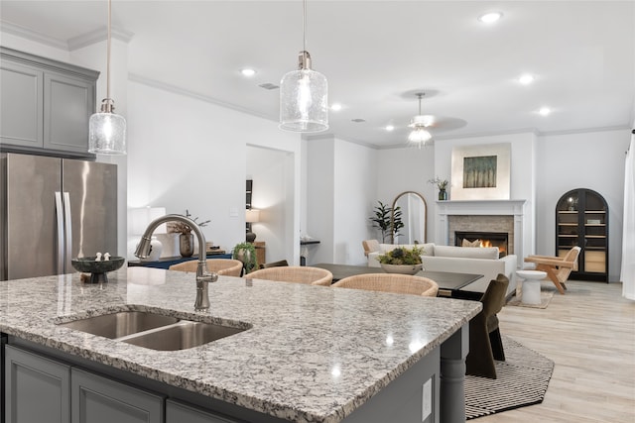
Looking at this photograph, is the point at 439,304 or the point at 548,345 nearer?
the point at 439,304

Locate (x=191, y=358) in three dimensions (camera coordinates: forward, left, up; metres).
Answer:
(1.15, 0.32, -0.38)

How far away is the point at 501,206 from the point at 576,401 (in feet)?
19.5

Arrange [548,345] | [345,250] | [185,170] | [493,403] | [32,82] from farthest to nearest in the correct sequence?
[345,250] > [185,170] > [548,345] > [32,82] > [493,403]

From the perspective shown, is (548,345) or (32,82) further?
(548,345)

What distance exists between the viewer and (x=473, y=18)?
12.2 feet

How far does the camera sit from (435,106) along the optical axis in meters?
6.66

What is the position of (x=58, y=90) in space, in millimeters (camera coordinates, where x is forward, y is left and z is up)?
(3756, 2160, 1008)

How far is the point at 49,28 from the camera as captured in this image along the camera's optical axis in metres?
3.91

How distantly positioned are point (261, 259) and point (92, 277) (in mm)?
5816

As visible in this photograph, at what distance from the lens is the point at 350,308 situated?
1759 mm

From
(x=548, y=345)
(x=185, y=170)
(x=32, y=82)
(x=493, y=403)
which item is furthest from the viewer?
(x=185, y=170)

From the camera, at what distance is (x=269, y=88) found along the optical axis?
5.74 m

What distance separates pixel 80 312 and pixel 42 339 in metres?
0.31

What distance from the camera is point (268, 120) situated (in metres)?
7.28

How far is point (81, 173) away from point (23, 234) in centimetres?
62

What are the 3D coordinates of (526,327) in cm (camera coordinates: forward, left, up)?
(498, -230, -128)

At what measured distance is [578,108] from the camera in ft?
22.5

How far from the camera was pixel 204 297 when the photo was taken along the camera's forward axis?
1.78 meters

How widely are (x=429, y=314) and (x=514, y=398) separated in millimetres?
1949

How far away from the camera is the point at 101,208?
3748 mm

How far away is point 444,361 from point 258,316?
73cm

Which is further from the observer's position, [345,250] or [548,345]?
[345,250]
